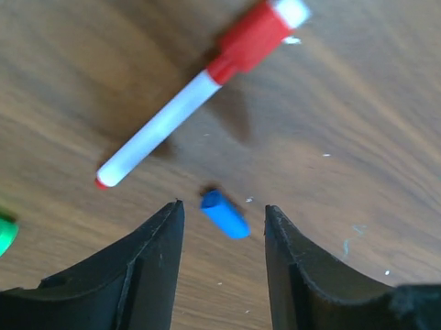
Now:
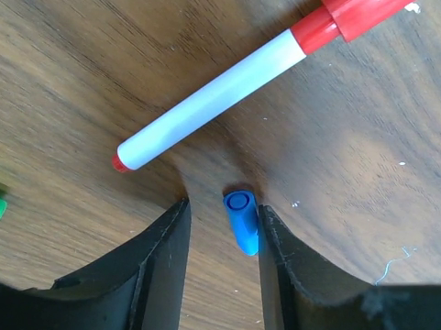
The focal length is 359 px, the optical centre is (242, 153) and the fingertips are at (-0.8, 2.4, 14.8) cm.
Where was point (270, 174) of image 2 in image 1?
[223, 178]
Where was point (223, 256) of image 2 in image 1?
[201, 252]
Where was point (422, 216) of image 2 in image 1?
[359, 197]
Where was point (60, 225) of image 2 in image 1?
[62, 242]
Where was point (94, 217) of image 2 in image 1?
[89, 231]
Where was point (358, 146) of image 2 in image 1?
[287, 146]
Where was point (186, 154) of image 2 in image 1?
[152, 170]
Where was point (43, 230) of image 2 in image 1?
[49, 247]
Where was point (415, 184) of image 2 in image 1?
[344, 170]
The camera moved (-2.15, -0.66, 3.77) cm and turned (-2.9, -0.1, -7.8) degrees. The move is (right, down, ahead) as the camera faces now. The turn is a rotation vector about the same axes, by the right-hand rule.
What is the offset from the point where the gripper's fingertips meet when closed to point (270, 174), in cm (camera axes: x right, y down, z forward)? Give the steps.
Match in image 1: (223, 178)
Lens distortion: small
Corrected for the turn = (223, 178) rotated by (2.9, 0.1, 7.8) degrees = (222, 157)
Parallax in x = 222 − 270 = -48 px
Pixels from centre = 222 − 242 = -20 px
Depth = (focal length × move right − pixels from centre × move ahead) ÷ parallax = (359 × (-2.15) − (-20) × 3.77) ÷ (-48) = (-771.85 − (-75.4)) ÷ (-48) = -696.45 ÷ (-48) = 14.5 cm
Right of the camera = (x − centre x) × depth ÷ focal length = (270 − 242) × 14.5 ÷ 359 = 1.1 cm
Down from the camera = (y − centre y) × depth ÷ focal length = (174 − 153) × 14.5 ÷ 359 = 0.8 cm
From the fingertips = (right, down, depth) − fingertips = (1.1, 0.8, 14.5) − (-0.8, 2.4, 14.8) = (1.9, -1.6, -0.3) cm
Would the fingertips close on that exact spot? maybe
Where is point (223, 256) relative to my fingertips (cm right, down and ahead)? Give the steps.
Match in image 1: (201, 252)
Lens distortion: small
Corrected for the turn = (201, 252) rotated by (2.9, 0.1, 7.8) degrees = (190, 226)
Parallax in x = 190 − 223 = -33 px
Pixels from centre = 190 − 242 = -52 px
Depth = (focal length × move right − pixels from centre × move ahead) ÷ parallax = (359 × (-2.15) − (-52) × 3.77) ÷ (-33) = (-771.85 − (-196.04)) ÷ (-33) = -575.81 ÷ (-33) = 17.4 cm
Right of the camera = (x − centre x) × depth ÷ focal length = (223 − 242) × 17.4 ÷ 359 = -0.9 cm
Down from the camera = (y − centre y) × depth ÷ focal length = (256 − 153) × 17.4 ÷ 359 = 5.0 cm
From the fingertips = (right, down, depth) − fingertips = (-0.9, 5.0, 17.4) − (-0.8, 2.4, 14.8) = (-0.1, 2.6, 2.6) cm
Would the fingertips close on that exact spot? no
